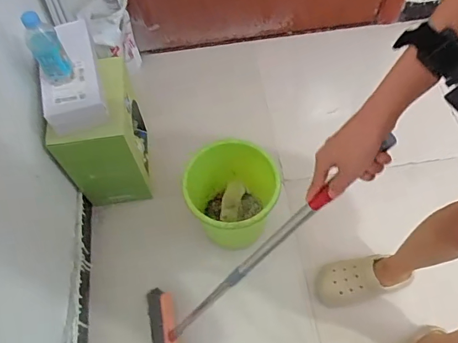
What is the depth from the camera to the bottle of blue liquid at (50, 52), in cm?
87.5
